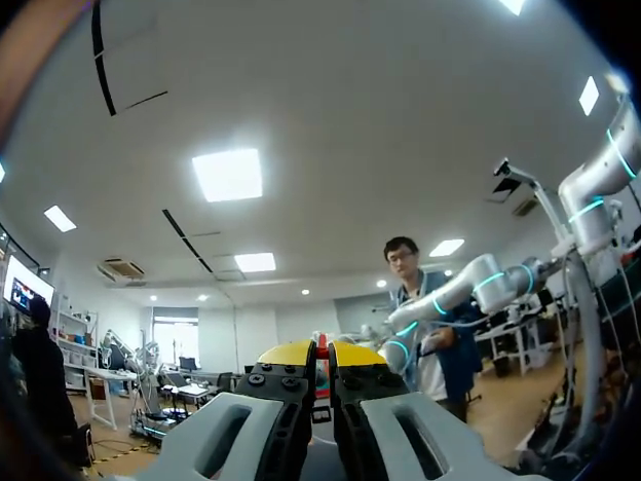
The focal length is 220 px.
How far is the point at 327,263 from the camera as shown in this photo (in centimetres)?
378.7

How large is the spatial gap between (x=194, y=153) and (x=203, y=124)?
300 mm

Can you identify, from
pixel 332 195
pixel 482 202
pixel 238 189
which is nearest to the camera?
pixel 238 189

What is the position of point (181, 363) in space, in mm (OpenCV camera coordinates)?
(-3550, 3050, 4008)

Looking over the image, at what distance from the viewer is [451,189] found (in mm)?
2354

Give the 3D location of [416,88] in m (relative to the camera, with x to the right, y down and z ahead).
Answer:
(0.713, -1.158, 1.233)

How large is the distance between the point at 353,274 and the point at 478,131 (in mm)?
3399

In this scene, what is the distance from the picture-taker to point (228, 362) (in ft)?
13.852

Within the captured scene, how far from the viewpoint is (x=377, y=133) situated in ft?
5.341

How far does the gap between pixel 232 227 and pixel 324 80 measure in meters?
1.936

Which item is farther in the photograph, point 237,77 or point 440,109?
point 440,109

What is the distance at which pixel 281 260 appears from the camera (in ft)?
11.287

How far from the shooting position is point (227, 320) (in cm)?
475.7

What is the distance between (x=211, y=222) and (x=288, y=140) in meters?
1.377

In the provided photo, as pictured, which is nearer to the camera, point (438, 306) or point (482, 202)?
point (438, 306)

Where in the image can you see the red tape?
[322,348]

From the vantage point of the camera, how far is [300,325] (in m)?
4.770

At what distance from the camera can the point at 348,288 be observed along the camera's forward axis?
4798 millimetres
